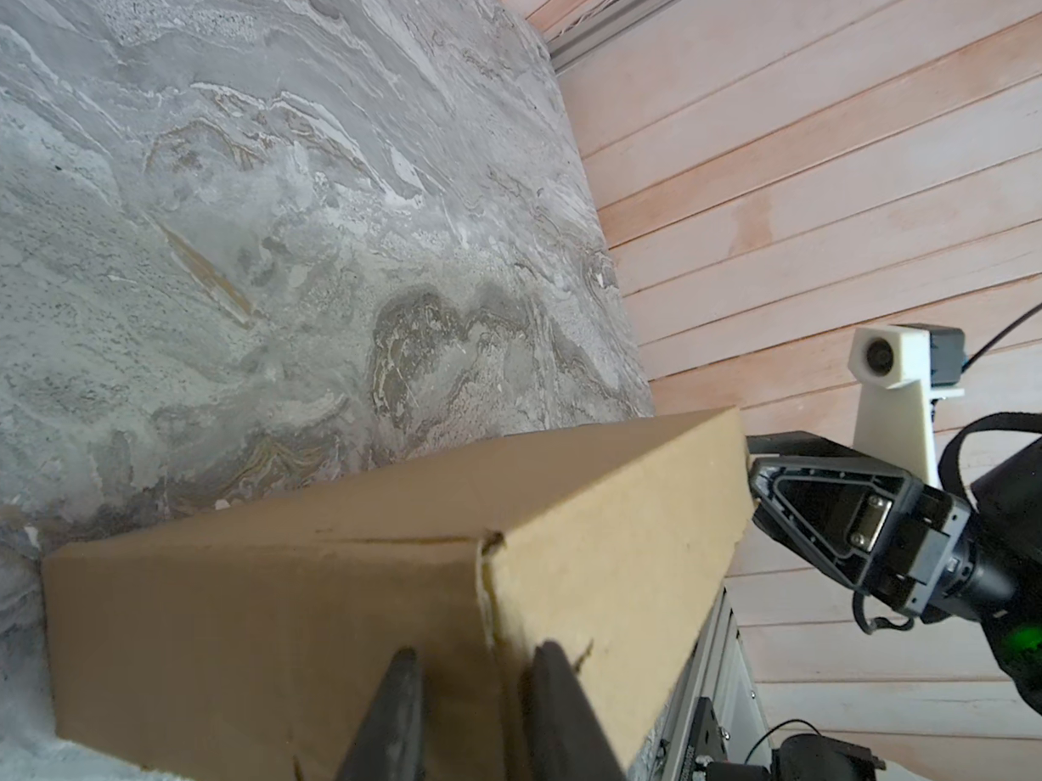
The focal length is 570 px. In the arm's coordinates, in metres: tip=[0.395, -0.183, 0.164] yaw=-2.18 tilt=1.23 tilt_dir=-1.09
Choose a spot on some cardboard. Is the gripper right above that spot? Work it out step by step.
Cardboard: pixel (295, 619)
Where the gripper would land: (369, 686)
Error right in the picture ≈ -0.009 m
Error up in the picture ≈ 0.011 m
Picture right, in the arm's axes = (cos(yaw), sin(yaw)) = (cos(-2.18), sin(-2.18)) = (-0.572, -0.820)
Picture up, in the arm's axes = (-sin(yaw), cos(yaw)) = (0.820, -0.572)
Move = error right * picture right + error up * picture up = -0.009 * (-0.572, -0.820) + 0.011 * (0.820, -0.572) = (0.014, 0.001) m
Goal = tip + move = (0.395, -0.183) + (0.014, 0.001) = (0.409, -0.182) m
Distance to move = sqrt(0.014^2 + 0.001^2) = 0.014 m
Lined up (within 0.02 m)? 0.014 < 0.02, so yes
